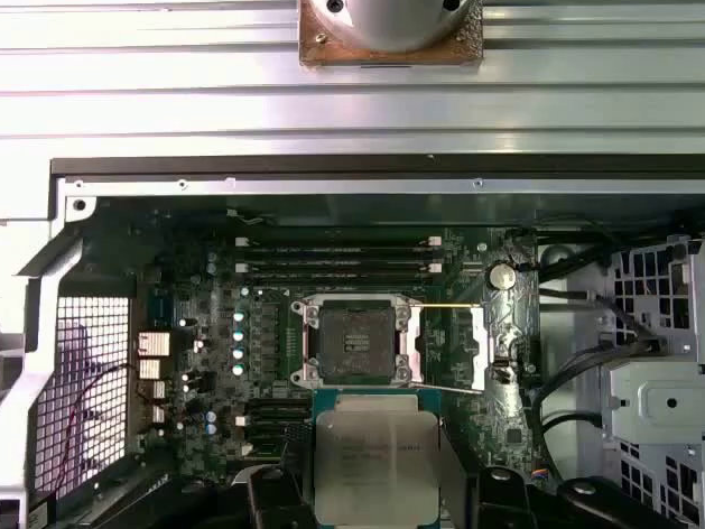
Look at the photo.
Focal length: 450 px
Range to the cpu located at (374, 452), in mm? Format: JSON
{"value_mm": 151}
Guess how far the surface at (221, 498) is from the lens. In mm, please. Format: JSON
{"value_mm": 104}
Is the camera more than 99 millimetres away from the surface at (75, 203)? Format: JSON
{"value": true}
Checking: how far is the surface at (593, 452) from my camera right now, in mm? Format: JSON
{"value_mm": 353}
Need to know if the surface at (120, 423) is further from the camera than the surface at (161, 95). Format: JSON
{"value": false}
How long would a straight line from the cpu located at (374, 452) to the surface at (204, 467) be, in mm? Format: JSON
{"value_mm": 246}
